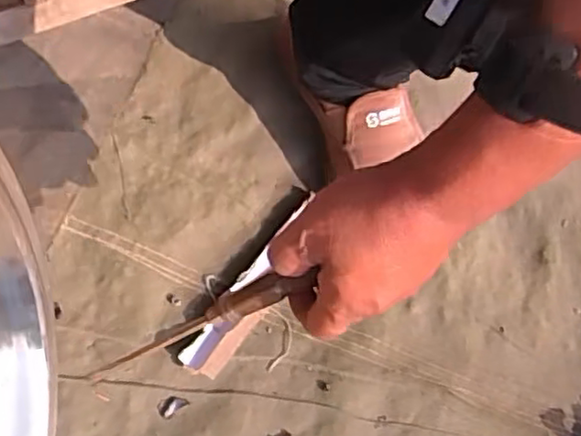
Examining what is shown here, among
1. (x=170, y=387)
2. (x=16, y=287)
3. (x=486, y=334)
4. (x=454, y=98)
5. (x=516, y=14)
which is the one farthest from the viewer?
(x=454, y=98)

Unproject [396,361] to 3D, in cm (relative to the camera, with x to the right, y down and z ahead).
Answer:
(9.3, 12.8, 58.5)

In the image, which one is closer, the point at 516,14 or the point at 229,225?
the point at 516,14

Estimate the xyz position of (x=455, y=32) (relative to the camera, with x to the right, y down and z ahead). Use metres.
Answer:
(0.075, -0.085, 0.330)

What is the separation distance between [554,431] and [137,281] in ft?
1.272

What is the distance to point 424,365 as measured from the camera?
1.926ft

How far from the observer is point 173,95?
649 mm

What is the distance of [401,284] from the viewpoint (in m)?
0.368

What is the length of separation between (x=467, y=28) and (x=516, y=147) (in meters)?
0.064

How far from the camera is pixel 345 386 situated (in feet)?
1.860

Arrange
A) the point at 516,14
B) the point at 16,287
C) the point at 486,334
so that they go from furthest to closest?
the point at 486,334 → the point at 516,14 → the point at 16,287

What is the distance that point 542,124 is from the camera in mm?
303

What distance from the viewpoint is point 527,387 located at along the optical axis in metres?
0.591

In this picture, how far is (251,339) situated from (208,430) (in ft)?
0.298

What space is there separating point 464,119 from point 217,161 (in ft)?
1.100

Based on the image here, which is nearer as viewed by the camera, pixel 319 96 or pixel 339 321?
pixel 339 321

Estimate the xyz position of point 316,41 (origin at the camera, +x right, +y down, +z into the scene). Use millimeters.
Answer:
(19, -143, 565)

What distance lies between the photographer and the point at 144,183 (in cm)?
61.0

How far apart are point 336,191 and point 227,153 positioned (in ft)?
0.963

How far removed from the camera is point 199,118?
644mm

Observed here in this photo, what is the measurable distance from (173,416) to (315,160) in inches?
10.89

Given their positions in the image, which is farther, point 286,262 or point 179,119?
point 179,119

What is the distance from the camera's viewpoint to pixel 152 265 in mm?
578
